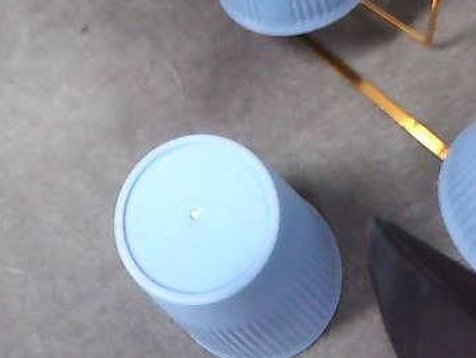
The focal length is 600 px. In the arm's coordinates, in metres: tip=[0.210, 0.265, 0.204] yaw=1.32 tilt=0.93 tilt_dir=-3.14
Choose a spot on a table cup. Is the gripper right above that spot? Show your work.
Table cup: pixel (227, 245)
Spot straight below the gripper: (287, 335)
Gap right in the image ≈ -0.007 m
Gap up in the image ≈ 0.018 m
Image right, in the arm's axes = (cos(yaw), sin(yaw)) = (cos(1.32), sin(1.32)) = (0.248, 0.969)
Image up, in the arm's axes = (-sin(yaw), cos(yaw)) = (-0.969, 0.248)
Move = gap right * image right + gap up * image up = -0.007 * (0.248, 0.969) + 0.018 * (-0.969, 0.248) = (-0.019, -0.002) m
Target = tip + move = (0.210, 0.265) + (-0.019, -0.002) = (0.191, 0.263) m
Length of the move = sqrt((-0.019)^2 + (-0.002)^2) = 0.019 m
Lined up (within 0.02 m)? 0.019 < 0.02, so yes
